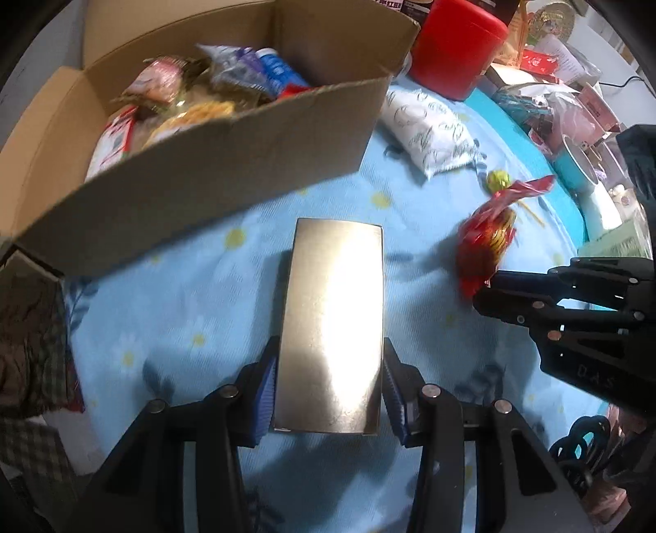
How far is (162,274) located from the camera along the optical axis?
0.14m

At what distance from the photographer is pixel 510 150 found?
22.2cm

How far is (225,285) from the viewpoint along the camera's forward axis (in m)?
0.14

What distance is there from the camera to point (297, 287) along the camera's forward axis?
10.7cm

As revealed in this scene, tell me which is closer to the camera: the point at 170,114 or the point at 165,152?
the point at 165,152

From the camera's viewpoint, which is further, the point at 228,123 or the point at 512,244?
the point at 512,244

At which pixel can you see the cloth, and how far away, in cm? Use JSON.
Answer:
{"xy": [172, 294], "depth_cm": 13.4}

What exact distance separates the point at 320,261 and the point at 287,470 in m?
0.12

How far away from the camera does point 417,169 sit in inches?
7.37

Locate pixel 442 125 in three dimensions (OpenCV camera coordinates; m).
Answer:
(0.094, -0.124, 0.164)

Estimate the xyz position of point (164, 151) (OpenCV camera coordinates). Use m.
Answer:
(-0.066, -0.050, 0.077)

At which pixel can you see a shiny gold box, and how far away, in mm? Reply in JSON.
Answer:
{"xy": [334, 324], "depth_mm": 103}

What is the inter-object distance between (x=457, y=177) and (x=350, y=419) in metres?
0.21

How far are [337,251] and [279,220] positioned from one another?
0.06 meters

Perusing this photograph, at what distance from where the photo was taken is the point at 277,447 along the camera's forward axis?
0.368 feet

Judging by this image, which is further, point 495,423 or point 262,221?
point 262,221

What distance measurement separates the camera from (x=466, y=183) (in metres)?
0.19

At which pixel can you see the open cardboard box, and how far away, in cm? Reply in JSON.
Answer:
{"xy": [230, 165], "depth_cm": 10.8}

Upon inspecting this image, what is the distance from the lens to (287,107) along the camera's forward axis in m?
0.09

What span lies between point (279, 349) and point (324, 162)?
115 mm

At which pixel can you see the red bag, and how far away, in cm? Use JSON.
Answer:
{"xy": [487, 241], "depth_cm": 12.9}
